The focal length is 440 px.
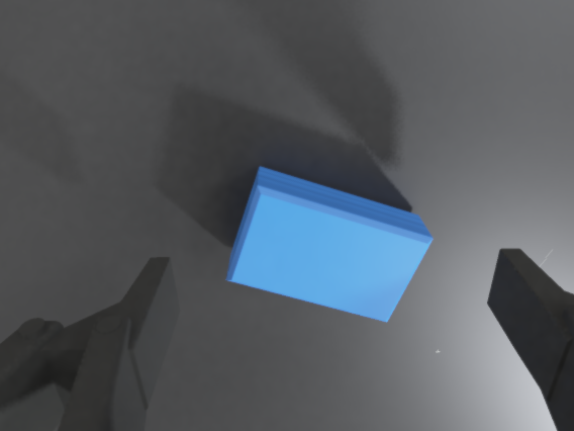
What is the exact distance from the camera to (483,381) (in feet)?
0.54

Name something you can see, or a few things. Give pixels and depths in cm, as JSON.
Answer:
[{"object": "block", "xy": [326, 246], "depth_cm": 11.7}]

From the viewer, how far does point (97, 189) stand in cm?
12.6

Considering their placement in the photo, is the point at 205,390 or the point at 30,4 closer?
the point at 30,4

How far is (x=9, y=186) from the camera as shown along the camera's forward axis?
0.12 metres

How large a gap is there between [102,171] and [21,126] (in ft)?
0.08

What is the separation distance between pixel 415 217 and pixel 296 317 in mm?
52

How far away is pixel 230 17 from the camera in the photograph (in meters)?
0.11

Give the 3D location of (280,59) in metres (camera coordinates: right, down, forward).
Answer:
(-0.002, -0.040, 0.111)

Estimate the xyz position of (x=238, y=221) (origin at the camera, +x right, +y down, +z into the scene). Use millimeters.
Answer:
(-14, 2, 131)

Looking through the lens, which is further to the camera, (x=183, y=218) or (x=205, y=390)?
(x=205, y=390)

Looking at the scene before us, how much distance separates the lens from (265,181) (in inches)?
4.48

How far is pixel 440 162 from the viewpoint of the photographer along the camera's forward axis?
0.407 feet

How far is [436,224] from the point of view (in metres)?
0.13

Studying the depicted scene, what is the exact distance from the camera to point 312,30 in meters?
0.11

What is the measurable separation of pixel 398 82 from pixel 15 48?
97 millimetres
